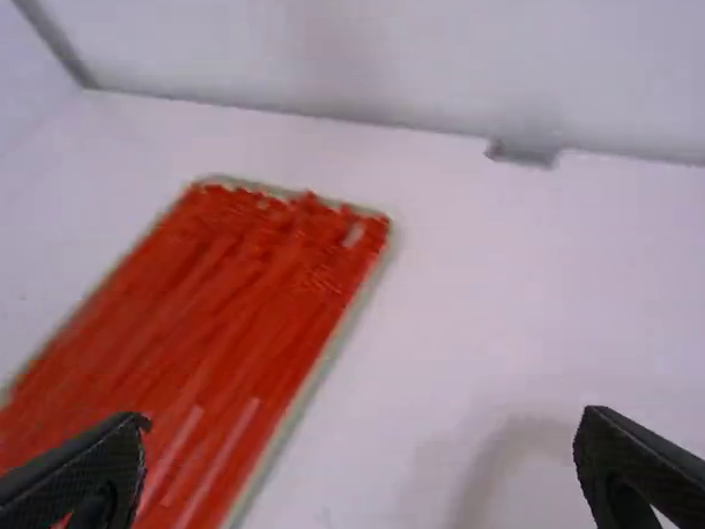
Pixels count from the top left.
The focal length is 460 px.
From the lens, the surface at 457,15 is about 40.7 cm away.
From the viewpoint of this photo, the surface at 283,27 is 51.2 cm away.
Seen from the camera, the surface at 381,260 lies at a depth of 38.6 cm.
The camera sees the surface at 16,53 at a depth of 69.3 cm.
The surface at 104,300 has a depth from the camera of 43.6 cm.
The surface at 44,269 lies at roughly 50.2 cm from the camera.
